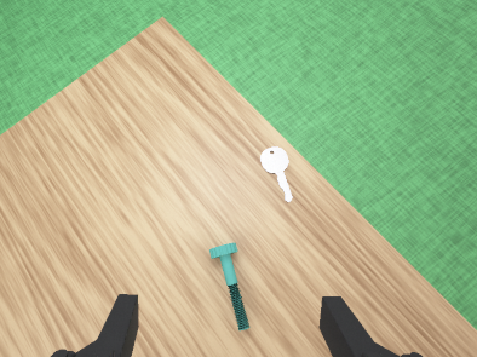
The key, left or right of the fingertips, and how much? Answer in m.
0.059m right.

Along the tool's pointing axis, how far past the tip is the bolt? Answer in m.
0.113m.

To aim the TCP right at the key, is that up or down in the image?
Up.

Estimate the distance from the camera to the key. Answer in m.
0.323m.

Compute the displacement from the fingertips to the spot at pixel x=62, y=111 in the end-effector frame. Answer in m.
0.165m left; 0.068m up; 0.234m forward.

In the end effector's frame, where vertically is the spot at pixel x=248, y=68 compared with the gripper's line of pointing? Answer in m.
0.114m up.

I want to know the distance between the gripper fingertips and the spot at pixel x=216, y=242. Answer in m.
0.152m.

